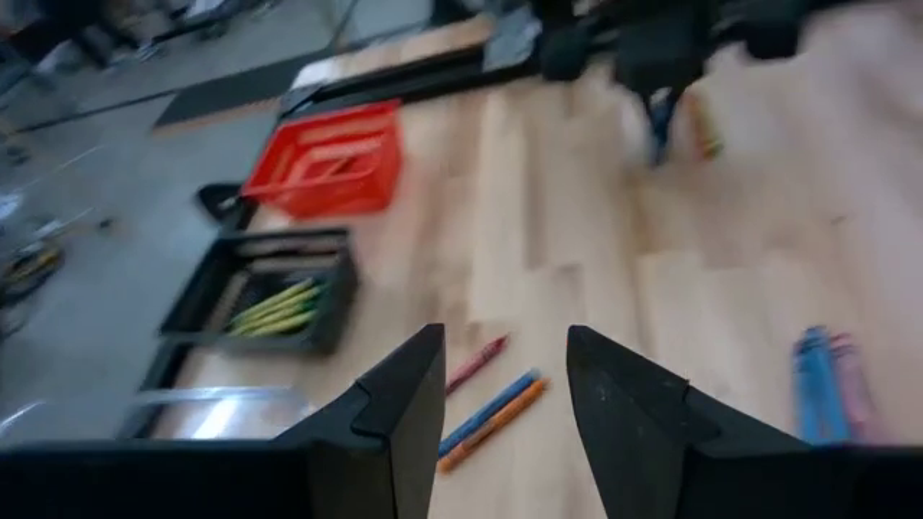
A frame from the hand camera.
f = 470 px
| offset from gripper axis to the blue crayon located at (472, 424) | 0.6 centimeters to the left; 15.0 centimeters down |
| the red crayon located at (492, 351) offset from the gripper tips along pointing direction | 20.1 centimeters |
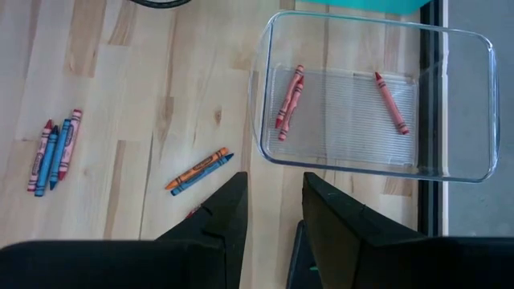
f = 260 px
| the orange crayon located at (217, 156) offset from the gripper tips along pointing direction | 21.2 centimeters |
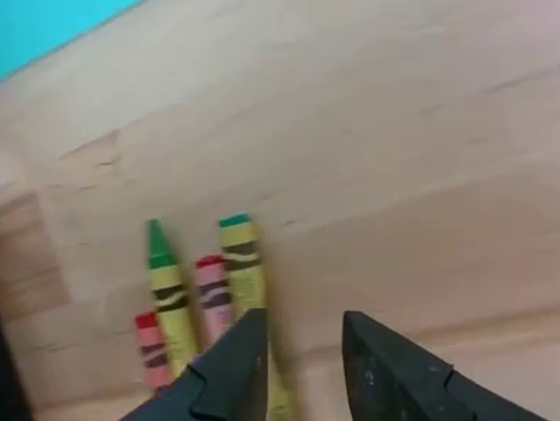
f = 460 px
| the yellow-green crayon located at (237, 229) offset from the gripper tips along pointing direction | 1.8 centimeters |
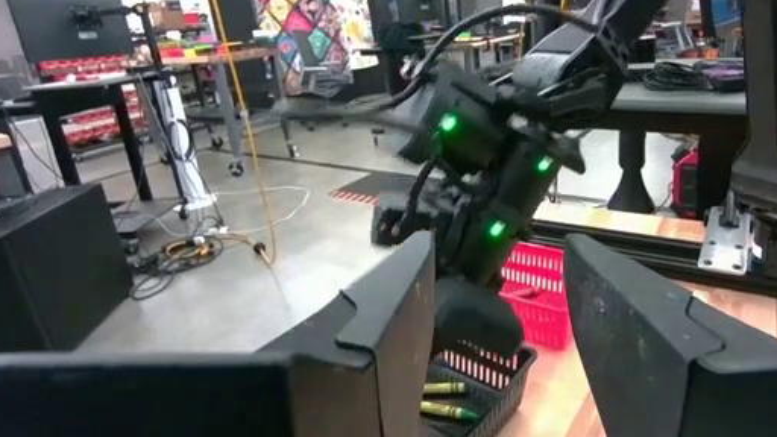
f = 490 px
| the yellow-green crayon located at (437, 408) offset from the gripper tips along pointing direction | 22.8 centimeters |
